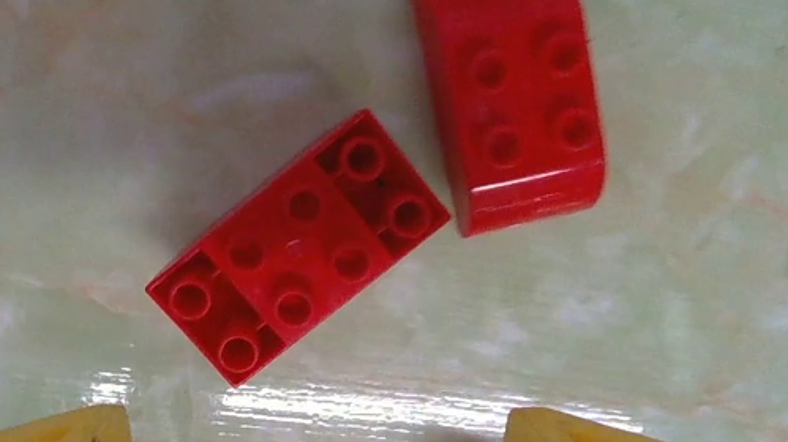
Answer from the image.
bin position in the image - Bin not visible
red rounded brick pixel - column 510, row 95
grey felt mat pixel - Not in view
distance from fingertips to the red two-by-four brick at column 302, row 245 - 46 millimetres
